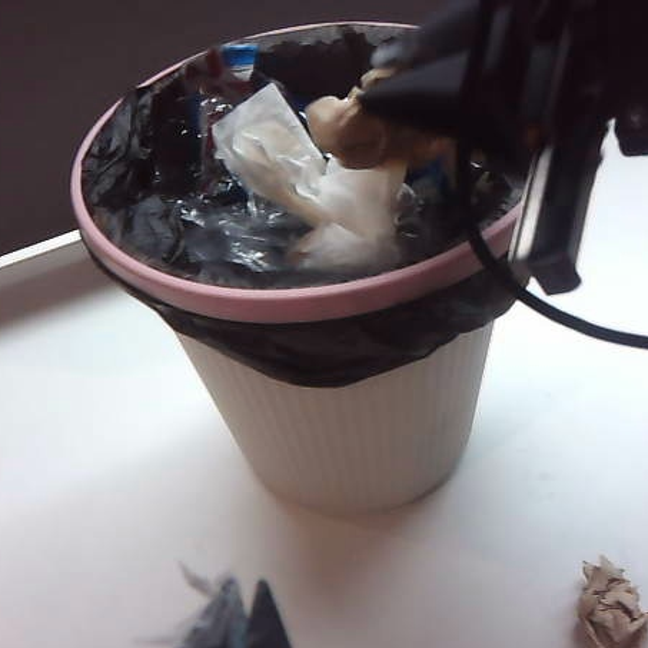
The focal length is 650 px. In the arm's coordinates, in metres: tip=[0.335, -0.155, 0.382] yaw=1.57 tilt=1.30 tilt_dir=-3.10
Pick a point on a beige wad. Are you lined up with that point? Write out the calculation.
Beige wad: pixel (356, 132)
Where the gripper would land if it went straight down: below the picture
Error right in the picture ~ 0.020 m
Error up in the picture ~ 0.214 m
Picture right, in the arm's axes = (cos(yaw), sin(yaw)) = (cos(1.57), sin(1.57)) = (0.001, 1.000)
Picture up, in the arm's axes = (-sin(yaw), cos(yaw)) = (-1.000, 0.001)
Move = error right * picture right + error up * picture up = 0.020 * (0.001, 1.000) + 0.214 * (-1.000, 0.001) = (-0.214, 0.020) m
Target = tip + move = (0.335, -0.155) + (-0.214, 0.020) = (0.121, -0.135) m
Distance to move = sqrt((-0.214)**2 + 0.020**2) = 0.215 m
Lined up (within 0.02 m)? 0.215 >= 0.02, so no
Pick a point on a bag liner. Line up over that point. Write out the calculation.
Bag liner: pixel (143, 200)
Where the gripper would land if it went straight down: below the picture
Error right in the picture ~ -0.097 m
Error up in the picture ~ 0.261 m
Picture right, in the arm's axes = (cos(yaw), sin(yaw)) = (cos(1.57), sin(1.57)) = (0.001, 1.000)
Picture up, in the arm's axes = (-sin(yaw), cos(yaw)) = (-1.000, 0.001)
Move = error right * picture right + error up * picture up = -0.097 * (0.001, 1.000) + 0.261 * (-1.000, 0.001) = (-0.261, -0.097) m
Target = tip + move = (0.335, -0.155) + (-0.261, -0.097) = (0.074, -0.252) m
Distance to move = sqrt((-0.261)**2 + (-0.097)**2) = 0.278 m
Lined up before the move (within 0.02 m)? 0.278 >= 0.02, so no
